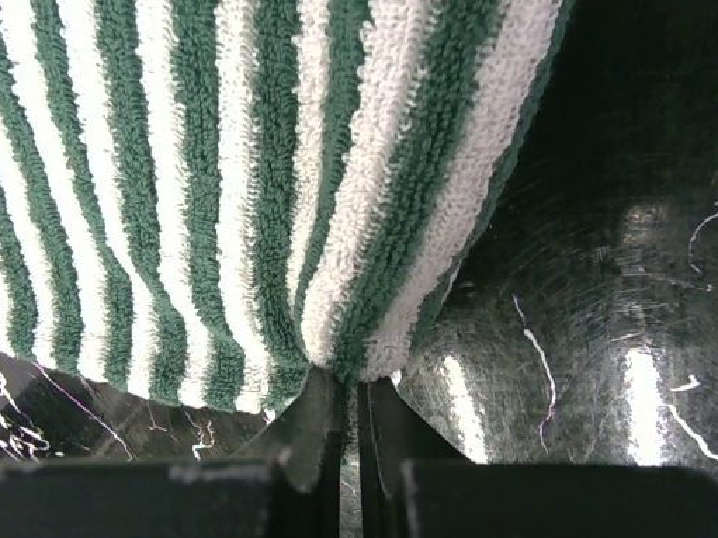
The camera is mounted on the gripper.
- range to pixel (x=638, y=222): 11 centimetres
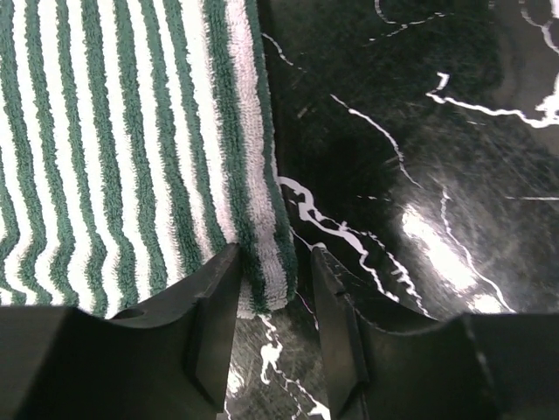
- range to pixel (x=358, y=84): 14 centimetres
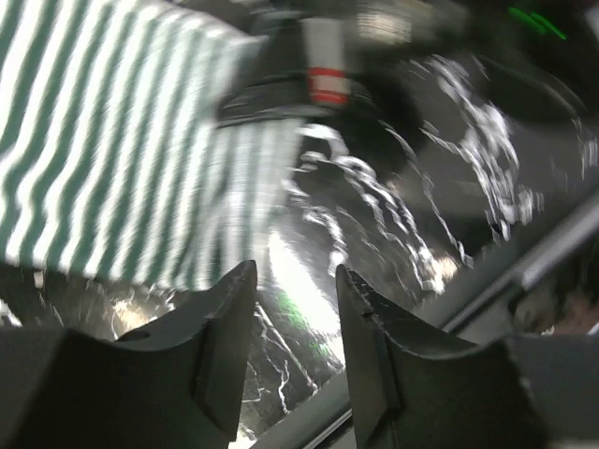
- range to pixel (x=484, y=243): 33 centimetres
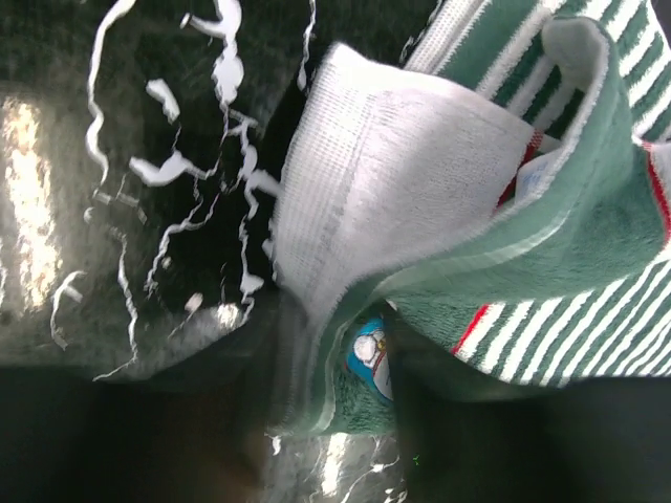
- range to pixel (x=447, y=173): 13 centimetres
